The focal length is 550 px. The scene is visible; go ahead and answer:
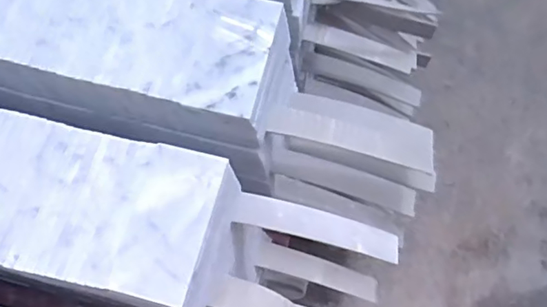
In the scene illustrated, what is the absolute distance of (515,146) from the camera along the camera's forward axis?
1.379 m

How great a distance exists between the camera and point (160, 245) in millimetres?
532

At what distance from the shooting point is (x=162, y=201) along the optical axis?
21.64 inches

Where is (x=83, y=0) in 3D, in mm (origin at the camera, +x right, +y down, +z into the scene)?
(-223, -180, 643)

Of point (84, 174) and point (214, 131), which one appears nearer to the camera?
point (84, 174)

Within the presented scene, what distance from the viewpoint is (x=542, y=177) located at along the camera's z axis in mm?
1356

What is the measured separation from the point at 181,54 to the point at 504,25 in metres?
1.174

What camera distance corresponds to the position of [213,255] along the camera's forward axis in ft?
1.887

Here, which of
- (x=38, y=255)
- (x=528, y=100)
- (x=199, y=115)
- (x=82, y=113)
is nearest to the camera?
(x=38, y=255)

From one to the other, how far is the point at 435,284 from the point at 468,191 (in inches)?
9.56

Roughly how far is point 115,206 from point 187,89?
0.147 m

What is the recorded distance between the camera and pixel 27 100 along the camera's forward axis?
0.686 metres

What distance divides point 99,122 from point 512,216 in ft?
3.329

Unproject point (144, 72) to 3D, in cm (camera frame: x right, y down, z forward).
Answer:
(-14.4, -9.0, 60.8)

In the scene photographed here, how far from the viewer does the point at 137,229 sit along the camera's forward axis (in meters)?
0.541

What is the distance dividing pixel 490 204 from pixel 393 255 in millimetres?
737

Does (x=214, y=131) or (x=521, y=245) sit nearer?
(x=214, y=131)

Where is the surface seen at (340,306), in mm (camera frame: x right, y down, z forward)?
(143, 326, 1163)

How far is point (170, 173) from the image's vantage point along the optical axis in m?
0.562

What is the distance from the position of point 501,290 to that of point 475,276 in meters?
0.066

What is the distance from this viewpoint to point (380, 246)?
656 millimetres

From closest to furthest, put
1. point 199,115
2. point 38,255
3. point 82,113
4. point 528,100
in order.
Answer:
point 38,255 < point 199,115 < point 82,113 < point 528,100
